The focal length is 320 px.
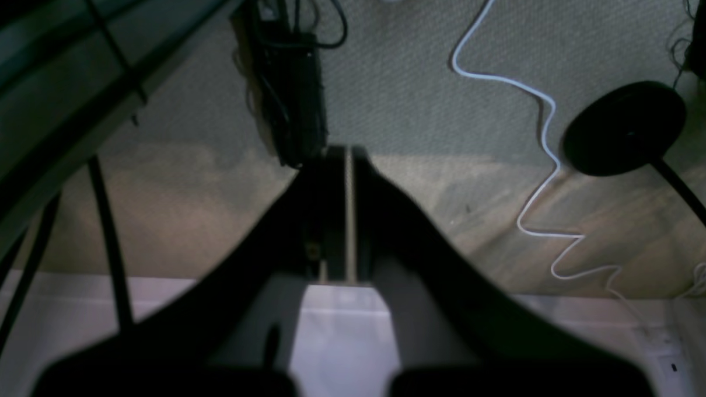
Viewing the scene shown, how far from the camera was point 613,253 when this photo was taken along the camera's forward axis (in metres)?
1.024

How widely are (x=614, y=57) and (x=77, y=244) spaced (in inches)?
58.73

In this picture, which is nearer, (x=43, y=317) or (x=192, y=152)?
(x=192, y=152)

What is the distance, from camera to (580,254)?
102.7 centimetres

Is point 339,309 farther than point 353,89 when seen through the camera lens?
Yes

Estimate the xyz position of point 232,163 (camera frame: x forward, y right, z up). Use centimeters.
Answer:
(74.8, -28.5, 8.2)

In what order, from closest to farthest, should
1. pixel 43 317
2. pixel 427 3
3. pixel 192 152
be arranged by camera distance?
pixel 427 3 < pixel 192 152 < pixel 43 317

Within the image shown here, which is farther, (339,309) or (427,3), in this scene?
(339,309)

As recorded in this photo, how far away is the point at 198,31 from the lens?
241 mm

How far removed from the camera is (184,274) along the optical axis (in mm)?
1056

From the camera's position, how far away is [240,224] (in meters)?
0.890

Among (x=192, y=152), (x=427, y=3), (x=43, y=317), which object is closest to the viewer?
(x=427, y=3)

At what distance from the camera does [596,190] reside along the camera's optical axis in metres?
0.839

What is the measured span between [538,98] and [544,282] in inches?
29.18

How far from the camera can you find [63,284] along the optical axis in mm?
1083

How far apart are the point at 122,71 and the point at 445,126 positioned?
0.632m

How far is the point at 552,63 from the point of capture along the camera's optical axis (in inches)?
24.14

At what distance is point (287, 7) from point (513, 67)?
0.432m

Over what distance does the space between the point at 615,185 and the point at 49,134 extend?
106.5 cm

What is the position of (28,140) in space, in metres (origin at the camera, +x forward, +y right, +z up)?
(0.127, -0.134, 0.024)

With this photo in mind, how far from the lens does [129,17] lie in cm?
18.1

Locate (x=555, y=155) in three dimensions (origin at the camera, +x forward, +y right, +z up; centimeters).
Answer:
(76.0, 47.7, 10.2)

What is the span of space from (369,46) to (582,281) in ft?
3.583
